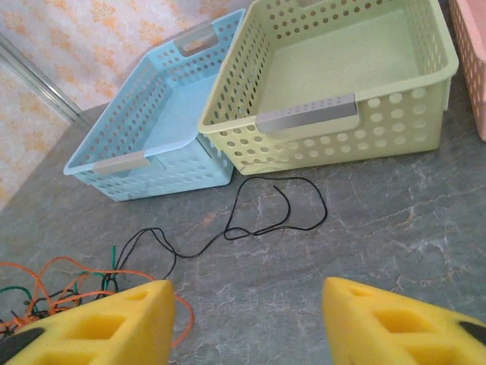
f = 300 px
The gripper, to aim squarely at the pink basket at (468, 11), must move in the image up.
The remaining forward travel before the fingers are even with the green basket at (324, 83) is three hundred twenty-one millimetres.
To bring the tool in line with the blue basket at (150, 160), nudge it left.
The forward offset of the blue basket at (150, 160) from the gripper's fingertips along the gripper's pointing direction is two hundred sixteen millimetres.
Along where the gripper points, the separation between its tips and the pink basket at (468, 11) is one hundred eighty-one millimetres.
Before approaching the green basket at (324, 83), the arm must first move ninety-nine millimetres to the right and nineteen millimetres up.
